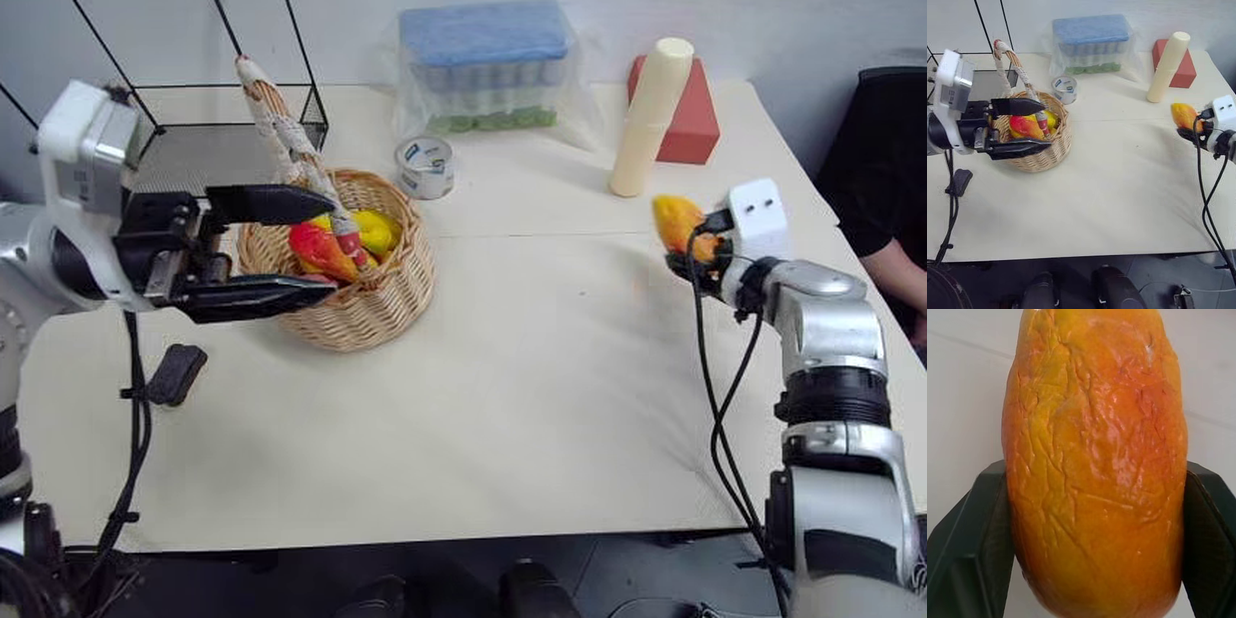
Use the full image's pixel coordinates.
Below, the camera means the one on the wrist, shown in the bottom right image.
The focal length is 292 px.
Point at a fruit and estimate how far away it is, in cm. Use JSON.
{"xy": [1094, 449], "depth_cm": 6.1}
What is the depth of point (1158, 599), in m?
0.065
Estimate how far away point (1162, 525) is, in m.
0.065
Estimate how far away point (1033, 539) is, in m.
0.064
